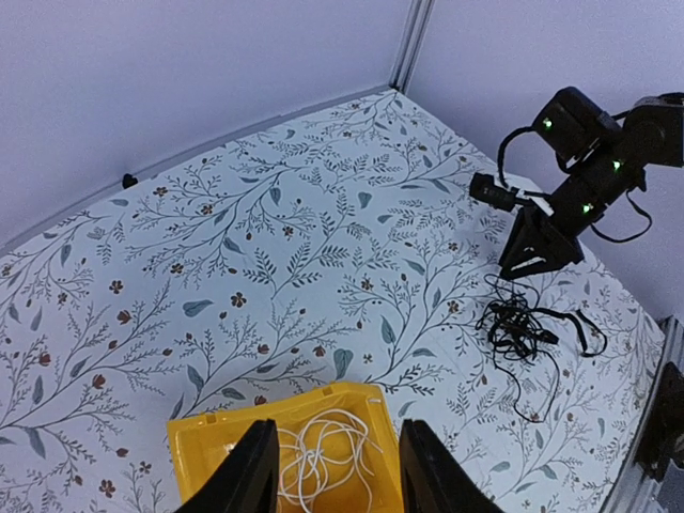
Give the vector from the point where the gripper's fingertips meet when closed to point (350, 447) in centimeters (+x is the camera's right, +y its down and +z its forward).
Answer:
(1.0, 12.4, 20.3)

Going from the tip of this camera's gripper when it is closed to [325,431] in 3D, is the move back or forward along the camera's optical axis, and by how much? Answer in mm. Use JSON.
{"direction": "forward", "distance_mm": 201}

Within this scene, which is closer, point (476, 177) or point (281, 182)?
point (476, 177)

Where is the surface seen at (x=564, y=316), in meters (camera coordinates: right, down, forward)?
(0.306, 0.088, 0.424)

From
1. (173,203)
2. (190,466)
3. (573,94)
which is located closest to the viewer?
(190,466)

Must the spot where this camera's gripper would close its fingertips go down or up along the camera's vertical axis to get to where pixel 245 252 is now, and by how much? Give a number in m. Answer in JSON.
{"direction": "up", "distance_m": 0.050}

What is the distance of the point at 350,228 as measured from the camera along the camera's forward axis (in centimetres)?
45.3

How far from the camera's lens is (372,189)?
0.499 metres

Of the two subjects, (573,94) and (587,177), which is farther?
(587,177)

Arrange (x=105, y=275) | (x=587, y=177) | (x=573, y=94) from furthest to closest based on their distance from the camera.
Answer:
(x=105, y=275), (x=587, y=177), (x=573, y=94)

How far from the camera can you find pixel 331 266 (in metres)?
0.416

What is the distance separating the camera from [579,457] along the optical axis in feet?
1.036

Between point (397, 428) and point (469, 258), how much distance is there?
0.793 ft

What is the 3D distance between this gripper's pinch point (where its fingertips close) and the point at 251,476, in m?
0.032

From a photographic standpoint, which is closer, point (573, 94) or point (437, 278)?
point (573, 94)

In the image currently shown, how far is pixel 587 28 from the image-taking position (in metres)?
0.395

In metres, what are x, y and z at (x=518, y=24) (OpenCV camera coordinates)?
(0.302, -0.381, 0.478)

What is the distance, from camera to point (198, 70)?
0.421 m

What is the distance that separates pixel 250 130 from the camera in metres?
0.542

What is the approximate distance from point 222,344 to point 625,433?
0.517m

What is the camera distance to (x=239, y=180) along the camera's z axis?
469 millimetres

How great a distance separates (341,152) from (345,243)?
17.0cm

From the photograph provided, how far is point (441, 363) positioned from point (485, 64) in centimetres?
52.8

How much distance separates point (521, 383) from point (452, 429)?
0.347 ft

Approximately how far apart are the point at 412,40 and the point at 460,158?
27.6cm

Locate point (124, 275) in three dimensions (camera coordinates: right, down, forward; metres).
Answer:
(-0.240, 0.027, 0.361)

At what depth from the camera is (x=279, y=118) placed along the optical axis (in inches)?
22.54
